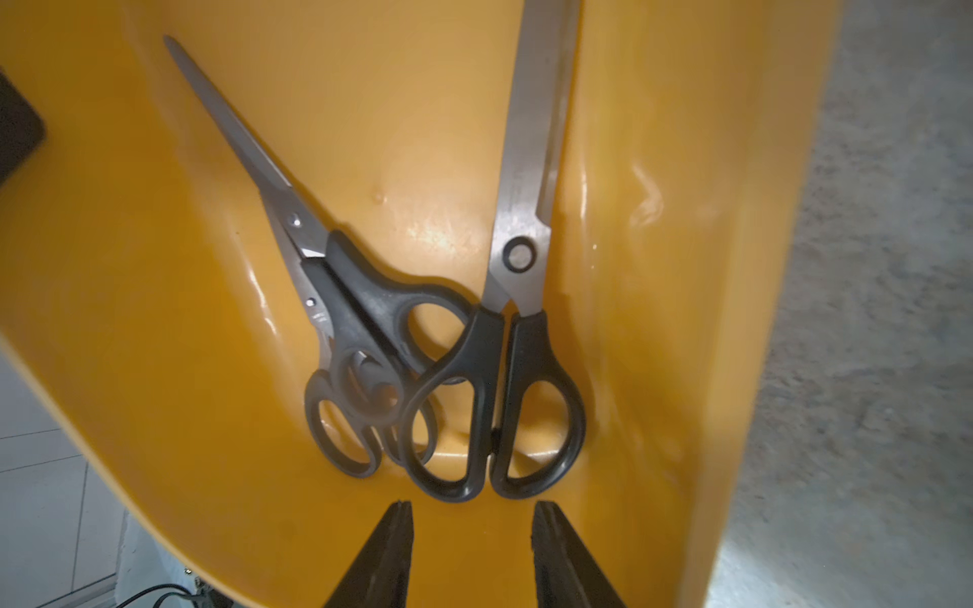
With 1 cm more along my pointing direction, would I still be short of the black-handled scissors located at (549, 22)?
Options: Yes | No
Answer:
Yes
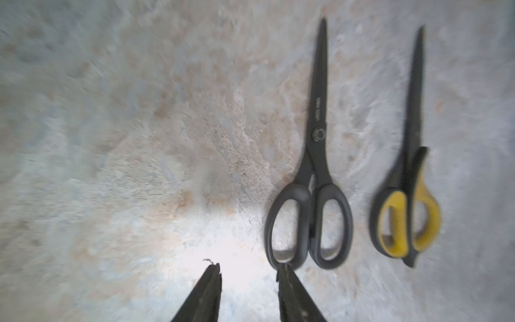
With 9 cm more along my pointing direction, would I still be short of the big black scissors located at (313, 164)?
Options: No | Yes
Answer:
No
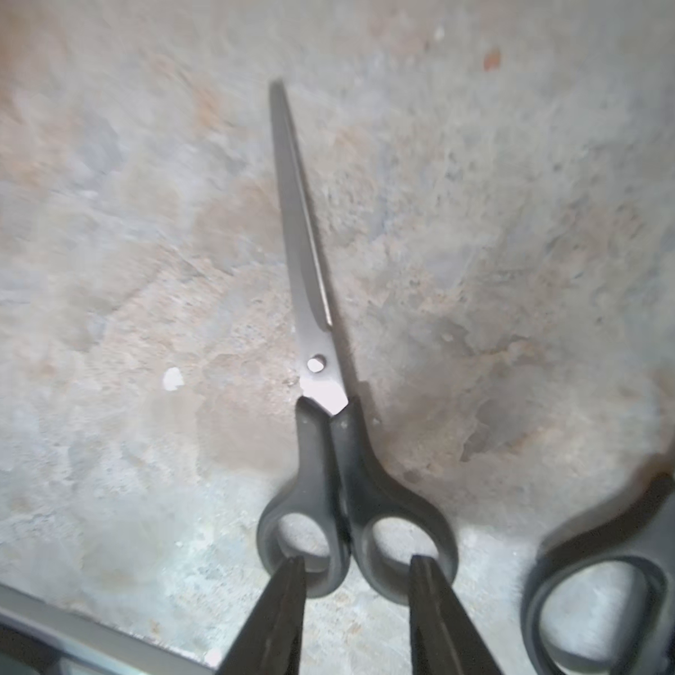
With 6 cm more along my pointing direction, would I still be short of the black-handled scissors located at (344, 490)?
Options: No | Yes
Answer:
No
